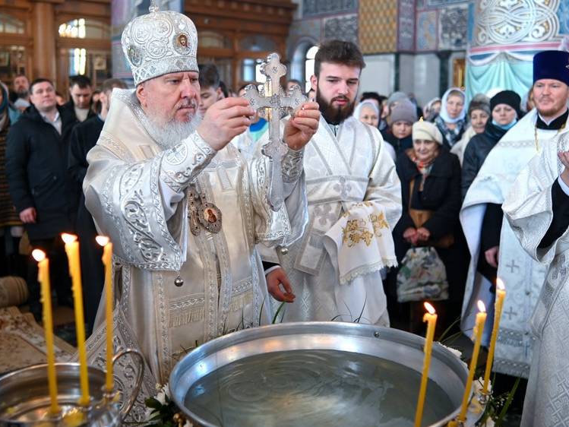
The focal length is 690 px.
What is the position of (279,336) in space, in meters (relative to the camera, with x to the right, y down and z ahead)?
(-0.01, 0.28, 1.60)

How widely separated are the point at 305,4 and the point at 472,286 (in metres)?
12.9

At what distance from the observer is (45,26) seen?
39.7 feet

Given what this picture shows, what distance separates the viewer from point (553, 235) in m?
2.17

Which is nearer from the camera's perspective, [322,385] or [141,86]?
[322,385]

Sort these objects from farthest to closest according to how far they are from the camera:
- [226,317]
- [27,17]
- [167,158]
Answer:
1. [27,17]
2. [226,317]
3. [167,158]

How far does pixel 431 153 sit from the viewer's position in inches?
186

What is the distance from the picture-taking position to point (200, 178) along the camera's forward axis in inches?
82.4

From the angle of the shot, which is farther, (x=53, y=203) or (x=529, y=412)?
(x=53, y=203)

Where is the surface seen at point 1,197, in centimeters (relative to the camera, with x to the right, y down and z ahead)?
(-231, -13, 576)

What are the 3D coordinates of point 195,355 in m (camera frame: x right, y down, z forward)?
(-0.19, 0.30, 1.46)

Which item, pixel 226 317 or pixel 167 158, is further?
pixel 226 317

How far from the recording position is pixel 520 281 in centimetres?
367

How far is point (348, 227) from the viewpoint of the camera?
3130 millimetres

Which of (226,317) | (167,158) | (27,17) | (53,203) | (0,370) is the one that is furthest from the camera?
(27,17)

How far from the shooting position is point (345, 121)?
3351 mm

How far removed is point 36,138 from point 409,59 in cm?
1016

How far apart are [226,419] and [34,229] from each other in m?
4.43

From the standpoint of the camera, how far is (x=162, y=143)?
2.08 meters

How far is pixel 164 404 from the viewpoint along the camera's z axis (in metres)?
1.38

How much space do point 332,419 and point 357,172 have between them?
6.92ft

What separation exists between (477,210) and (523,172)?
1.70 m

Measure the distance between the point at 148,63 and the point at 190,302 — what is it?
71 centimetres
